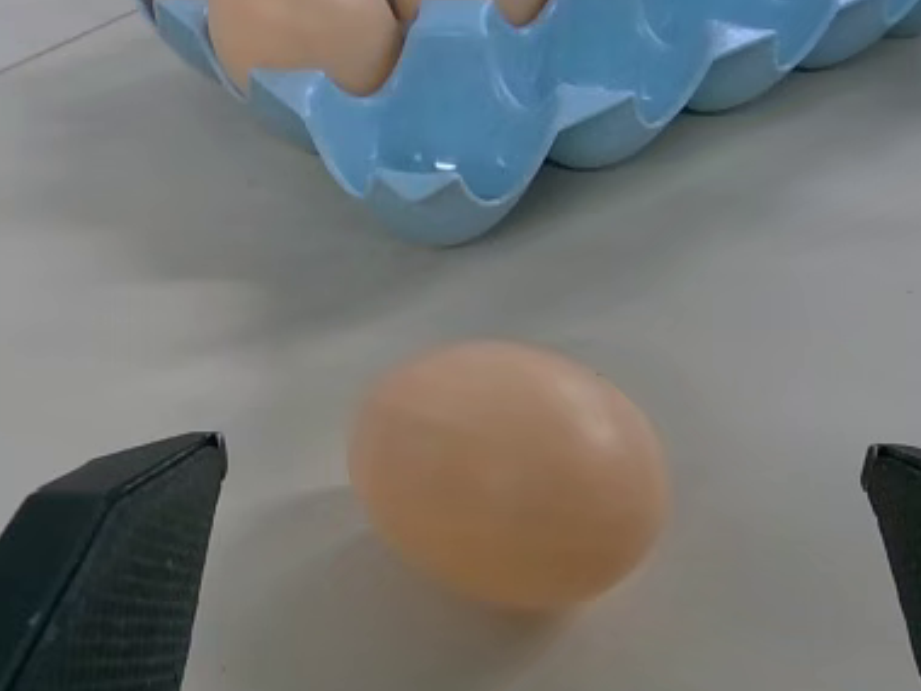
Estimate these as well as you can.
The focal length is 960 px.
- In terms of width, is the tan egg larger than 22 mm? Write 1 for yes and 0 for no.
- 1
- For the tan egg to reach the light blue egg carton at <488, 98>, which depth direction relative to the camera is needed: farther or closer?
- Farther.
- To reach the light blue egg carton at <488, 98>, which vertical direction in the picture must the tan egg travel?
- Up.
